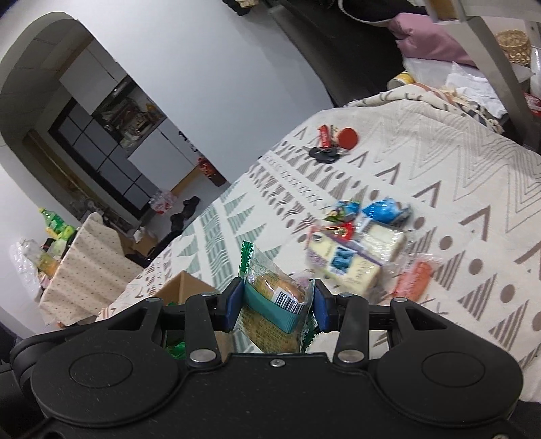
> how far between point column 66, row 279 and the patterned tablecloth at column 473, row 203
About 117.6 cm
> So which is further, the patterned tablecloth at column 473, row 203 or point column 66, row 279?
Point column 66, row 279
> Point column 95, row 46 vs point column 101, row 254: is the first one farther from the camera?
Yes
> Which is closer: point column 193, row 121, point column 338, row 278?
Point column 338, row 278
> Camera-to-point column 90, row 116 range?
About 224.8 cm
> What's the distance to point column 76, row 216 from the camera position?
About 226.3 cm
